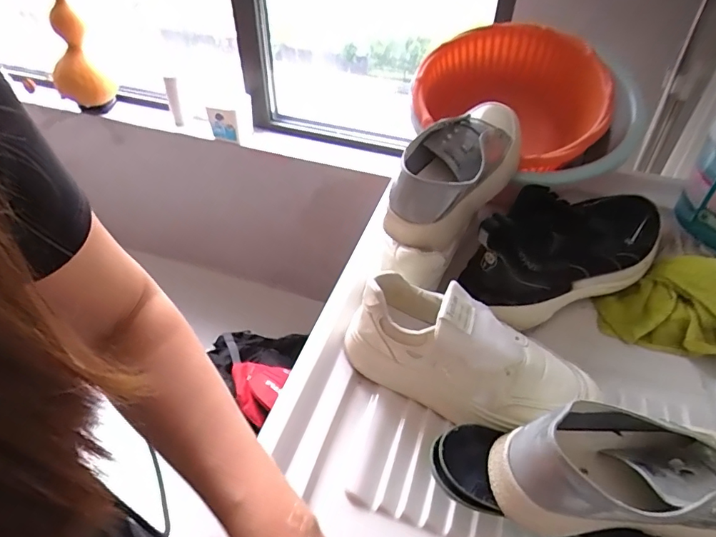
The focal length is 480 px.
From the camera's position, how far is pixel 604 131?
25.47 inches

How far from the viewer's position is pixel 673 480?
1.198ft

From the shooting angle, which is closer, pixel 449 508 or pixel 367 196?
pixel 449 508

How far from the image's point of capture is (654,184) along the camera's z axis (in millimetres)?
816

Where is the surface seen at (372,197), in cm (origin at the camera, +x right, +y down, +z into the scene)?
(4.2, -21.2, 142.2)

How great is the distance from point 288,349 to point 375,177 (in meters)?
0.616

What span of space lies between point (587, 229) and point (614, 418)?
261 millimetres

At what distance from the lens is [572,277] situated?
1.844 feet

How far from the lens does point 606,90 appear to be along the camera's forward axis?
700 mm

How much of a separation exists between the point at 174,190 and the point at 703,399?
1.592 m

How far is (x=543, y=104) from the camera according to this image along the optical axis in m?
0.791

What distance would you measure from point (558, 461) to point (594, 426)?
0.328ft

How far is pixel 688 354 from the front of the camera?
1.841ft

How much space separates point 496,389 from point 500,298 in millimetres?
131

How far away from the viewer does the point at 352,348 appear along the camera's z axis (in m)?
0.522

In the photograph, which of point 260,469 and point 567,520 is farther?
point 567,520

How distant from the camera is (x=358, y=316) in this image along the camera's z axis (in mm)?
503

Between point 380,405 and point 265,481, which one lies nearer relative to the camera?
point 265,481

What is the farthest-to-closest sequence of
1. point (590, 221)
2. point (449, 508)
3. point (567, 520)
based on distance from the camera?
point (590, 221) > point (449, 508) > point (567, 520)

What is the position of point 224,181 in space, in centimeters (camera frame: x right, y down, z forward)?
(-44.0, -28.6, 157.2)

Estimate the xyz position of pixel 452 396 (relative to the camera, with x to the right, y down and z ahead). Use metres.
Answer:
(0.093, 0.127, 0.472)

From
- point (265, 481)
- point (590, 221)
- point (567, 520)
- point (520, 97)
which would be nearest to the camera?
point (265, 481)

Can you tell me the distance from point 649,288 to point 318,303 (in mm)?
1337
